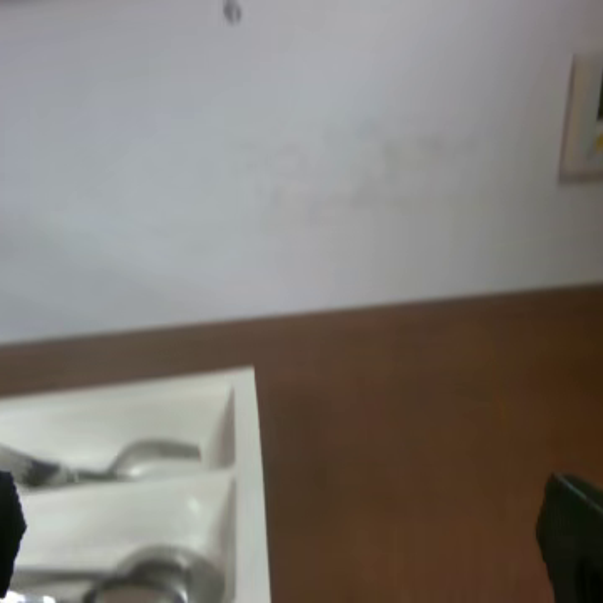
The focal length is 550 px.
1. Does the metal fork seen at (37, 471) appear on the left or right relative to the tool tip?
Left, that's it.
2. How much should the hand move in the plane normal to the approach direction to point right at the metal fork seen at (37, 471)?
Move 0.186 m to the left and 0.227 m down.
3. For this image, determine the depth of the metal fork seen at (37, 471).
It's 0.423 m away.
